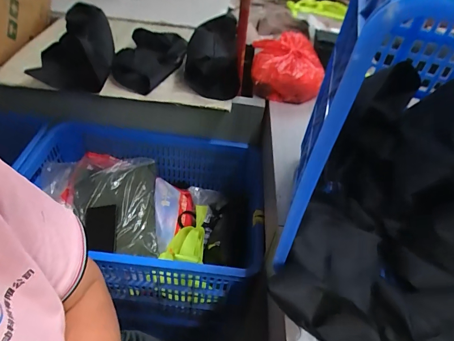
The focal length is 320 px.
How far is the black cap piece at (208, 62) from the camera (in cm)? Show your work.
Edge pixels: (218, 16), (222, 100)
Actual size ≈ 22.3 cm
Size in the image = √((222 - 218)² + (100 - 16)²) = 84 px
Depth = focal length · actual size / size in the image = 320 · 22.3 / 84 = 85.0 cm
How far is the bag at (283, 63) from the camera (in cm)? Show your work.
Edge pixels: (251, 69), (324, 69)
Actual size ≈ 20.7 cm
Size in the image = 324 - 251 = 73 px
Depth = focal length · actual size / size in the image = 320 · 20.7 / 73 = 90.7 cm
